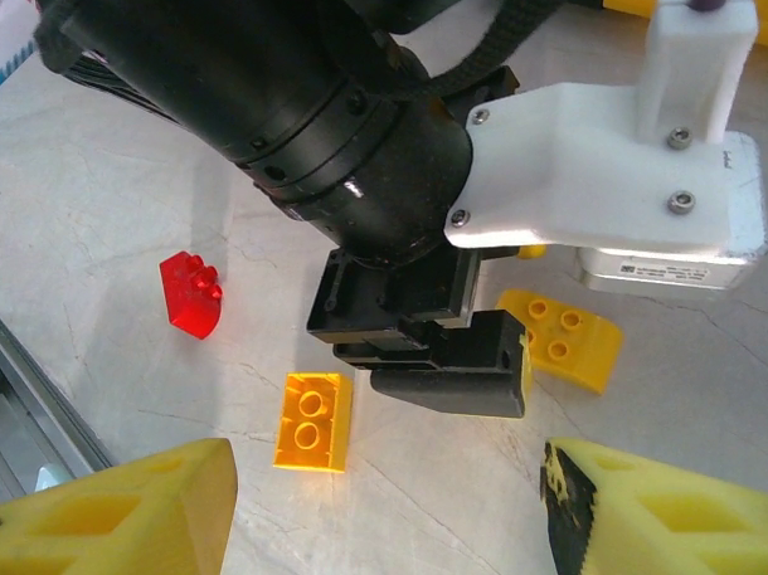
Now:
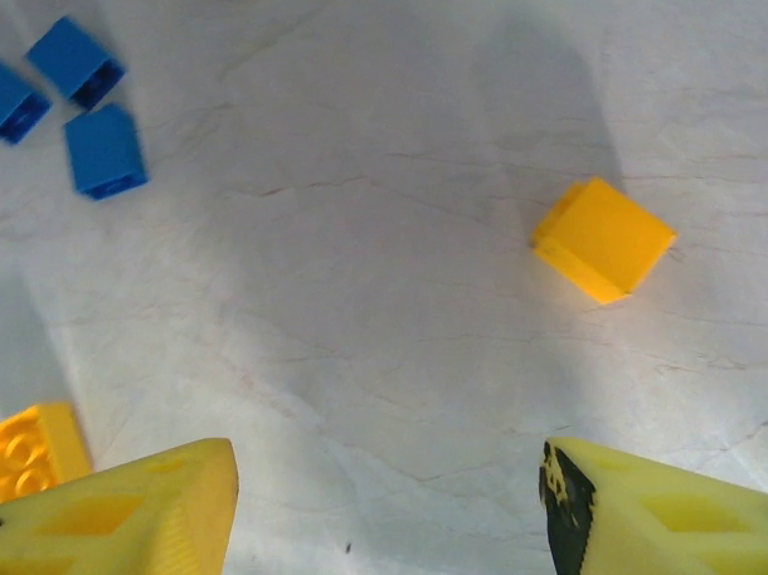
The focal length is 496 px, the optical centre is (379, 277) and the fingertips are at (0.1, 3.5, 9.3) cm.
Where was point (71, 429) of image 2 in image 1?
[347, 406]
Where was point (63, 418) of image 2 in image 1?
[347, 394]
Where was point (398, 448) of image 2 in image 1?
out of view
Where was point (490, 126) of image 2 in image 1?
out of view
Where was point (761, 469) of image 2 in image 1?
out of view
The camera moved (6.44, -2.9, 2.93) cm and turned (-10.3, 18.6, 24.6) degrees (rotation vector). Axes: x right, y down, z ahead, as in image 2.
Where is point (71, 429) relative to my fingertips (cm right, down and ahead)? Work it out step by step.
Match in image 1: (347, 406)
Lens distortion: small
With the camera's turn undone = (347, 406) rotated by (10.3, -18.6, -24.6) degrees = (226, 357)
Disparity in x = 226 - 71 = 155 px
Pixels from centre = 226 - 379 = -153 px
Depth = (focal length × move right - pixels from centre × move ahead) / disparity = (496 × 6.44 - (-153) × 2.93) / 155 = (3194.24 - (-448.29)) / 155 = 3642.53 / 155 = 23.5 cm
Right of the camera ≈ -14.8 cm
Down from the camera ≈ 7.3 cm
Offset = (right, down, depth) - fingertips = (-14.8, 7.3, 23.5) - (0.1, 3.5, 9.3) = (-14.9, 3.8, 14.2) cm
Would the fingertips close on that exact spot? no
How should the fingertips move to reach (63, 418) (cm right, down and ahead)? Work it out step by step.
Match in image 1: (347, 394)
Lens distortion: small
With the camera's turn undone = (347, 394) rotated by (10.3, -18.6, -24.6) degrees = (220, 347)
Disparity in x = 220 - 63 = 157 px
Pixels from centre = 220 - 379 = -159 px
Depth = (focal length × move right - pixels from centre × move ahead) / disparity = (496 × 6.44 - (-159) × 2.93) / 157 = (3194.24 - (-465.87)) / 157 = 3660.11 / 157 = 23.3 cm
Right of the camera ≈ -15.0 cm
Down from the camera ≈ 6.7 cm
Offset = (right, down, depth) - fingertips = (-15.0, 6.7, 23.3) - (0.1, 3.5, 9.3) = (-15.1, 3.2, 14.0) cm
Would the fingertips close on that exact spot? no
